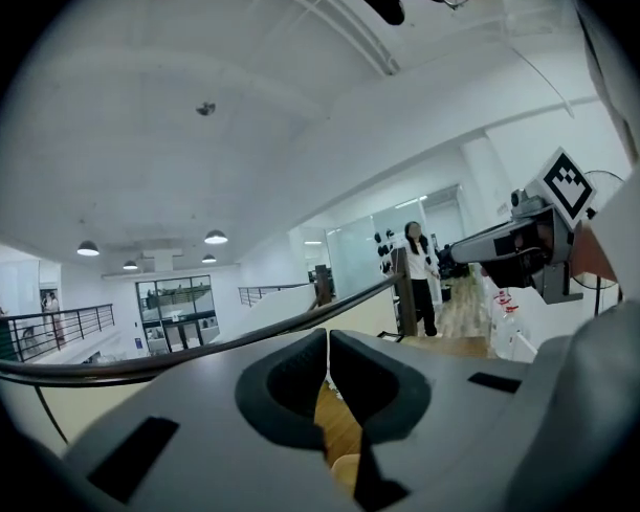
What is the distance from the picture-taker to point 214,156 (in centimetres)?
229.0

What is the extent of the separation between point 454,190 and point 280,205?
12.062 ft

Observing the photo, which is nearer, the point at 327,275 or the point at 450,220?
the point at 327,275

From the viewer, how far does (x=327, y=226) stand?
444.6cm

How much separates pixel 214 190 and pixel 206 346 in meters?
3.90

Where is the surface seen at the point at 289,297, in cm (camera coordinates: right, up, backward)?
(-45.9, -63.3, -232.7)

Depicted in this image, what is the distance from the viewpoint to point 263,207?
3.69 metres

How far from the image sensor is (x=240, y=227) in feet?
15.50

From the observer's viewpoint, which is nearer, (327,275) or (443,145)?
(443,145)

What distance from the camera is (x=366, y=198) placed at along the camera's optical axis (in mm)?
3757

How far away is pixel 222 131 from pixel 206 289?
16.875ft

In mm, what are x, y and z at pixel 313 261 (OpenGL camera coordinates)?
(-169, -140, -4216)

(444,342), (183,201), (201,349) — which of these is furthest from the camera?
(183,201)

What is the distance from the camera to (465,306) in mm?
2225

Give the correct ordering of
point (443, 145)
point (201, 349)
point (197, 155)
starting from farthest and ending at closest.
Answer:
point (197, 155), point (443, 145), point (201, 349)

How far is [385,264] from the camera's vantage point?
3603 millimetres

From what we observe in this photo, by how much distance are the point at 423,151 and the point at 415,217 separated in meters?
2.11

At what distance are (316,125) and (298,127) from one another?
32.8cm

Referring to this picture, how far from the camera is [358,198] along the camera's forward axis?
3.90 metres

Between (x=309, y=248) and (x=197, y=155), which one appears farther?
(x=309, y=248)

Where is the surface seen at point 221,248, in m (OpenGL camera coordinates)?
(-3.520, 0.248, -5.160)

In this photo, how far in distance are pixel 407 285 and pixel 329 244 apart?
306.0 centimetres

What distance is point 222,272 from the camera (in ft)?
17.55
